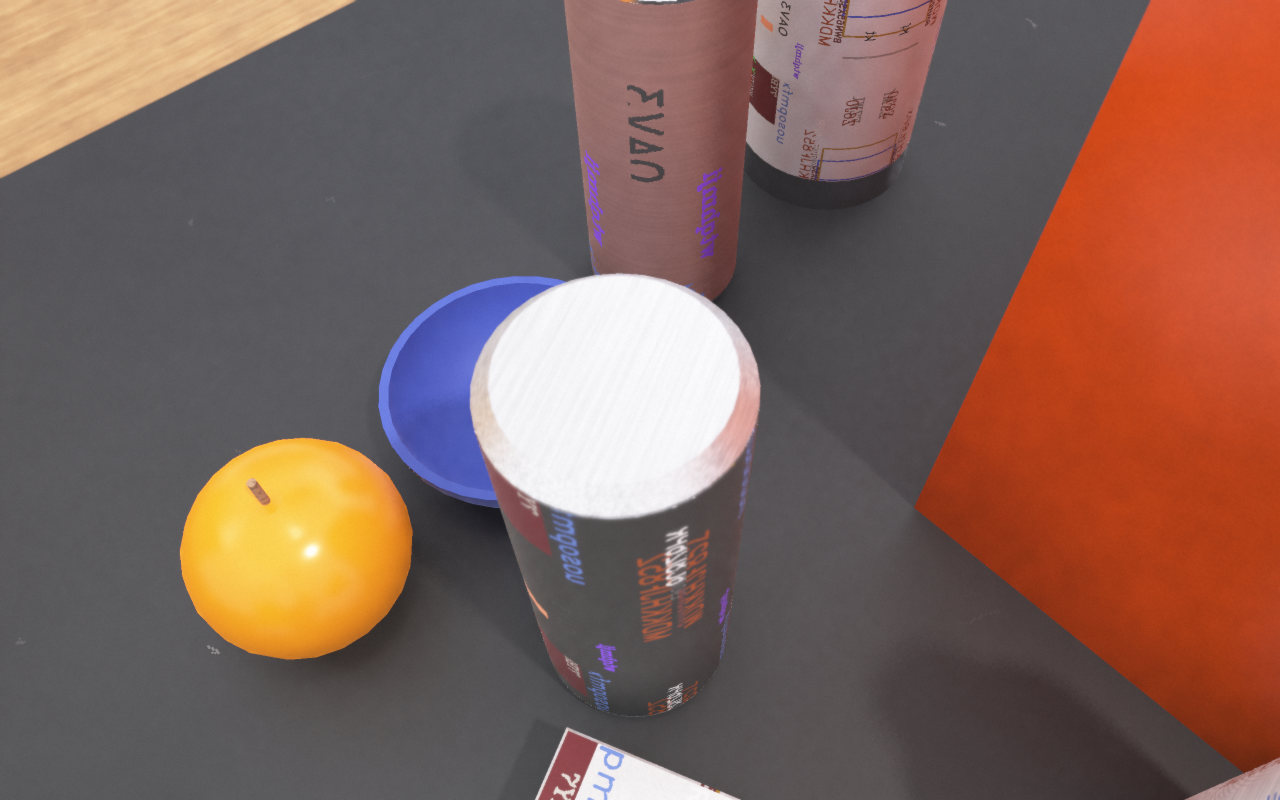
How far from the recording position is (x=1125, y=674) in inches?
10.81

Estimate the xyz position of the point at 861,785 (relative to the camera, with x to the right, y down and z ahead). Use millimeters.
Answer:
(60, 104, 262)

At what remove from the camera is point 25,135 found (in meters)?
1.44

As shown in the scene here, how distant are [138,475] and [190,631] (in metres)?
0.06

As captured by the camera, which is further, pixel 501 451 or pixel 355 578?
pixel 355 578

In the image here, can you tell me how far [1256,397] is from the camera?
185 millimetres

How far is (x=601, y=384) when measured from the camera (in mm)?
173

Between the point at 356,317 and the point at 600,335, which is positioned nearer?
the point at 600,335

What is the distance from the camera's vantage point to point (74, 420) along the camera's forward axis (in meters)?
0.33

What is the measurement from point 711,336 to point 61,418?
262 mm

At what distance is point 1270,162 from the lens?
0.16 metres

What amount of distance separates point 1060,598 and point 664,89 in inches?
7.08

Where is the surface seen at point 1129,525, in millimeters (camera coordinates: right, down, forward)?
(118, 30, 235)

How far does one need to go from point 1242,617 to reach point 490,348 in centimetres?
18.3

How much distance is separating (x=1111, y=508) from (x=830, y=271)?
150 millimetres

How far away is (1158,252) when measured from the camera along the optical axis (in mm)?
182

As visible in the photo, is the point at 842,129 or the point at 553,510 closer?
the point at 553,510

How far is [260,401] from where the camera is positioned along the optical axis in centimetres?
33.5

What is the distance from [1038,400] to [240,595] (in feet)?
0.66

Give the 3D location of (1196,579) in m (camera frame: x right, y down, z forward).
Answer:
(0.131, 0.042, 0.229)

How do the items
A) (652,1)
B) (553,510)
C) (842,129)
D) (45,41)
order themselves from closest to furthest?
1. (553,510)
2. (652,1)
3. (842,129)
4. (45,41)

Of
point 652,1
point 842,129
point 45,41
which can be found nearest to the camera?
point 652,1

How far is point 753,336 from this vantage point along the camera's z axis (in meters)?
0.34
